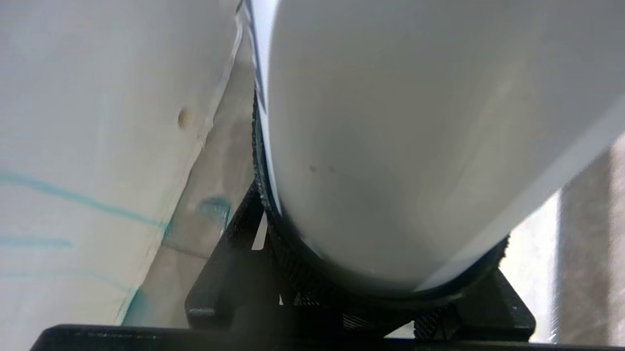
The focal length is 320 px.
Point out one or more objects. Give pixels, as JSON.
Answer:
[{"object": "cleaner", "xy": [390, 136]}]

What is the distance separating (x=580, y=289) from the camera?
232 millimetres

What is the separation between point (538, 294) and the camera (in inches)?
9.57

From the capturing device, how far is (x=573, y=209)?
25.2 cm

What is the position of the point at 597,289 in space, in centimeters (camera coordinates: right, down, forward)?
(21.0, 8.5, 22.7)

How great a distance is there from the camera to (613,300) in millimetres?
220

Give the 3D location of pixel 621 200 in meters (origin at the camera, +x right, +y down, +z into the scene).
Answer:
(0.239, 0.020, 0.239)

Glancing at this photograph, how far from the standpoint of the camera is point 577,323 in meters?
0.23

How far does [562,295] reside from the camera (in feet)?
0.77

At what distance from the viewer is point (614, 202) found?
241 millimetres

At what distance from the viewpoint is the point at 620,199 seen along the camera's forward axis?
0.787ft
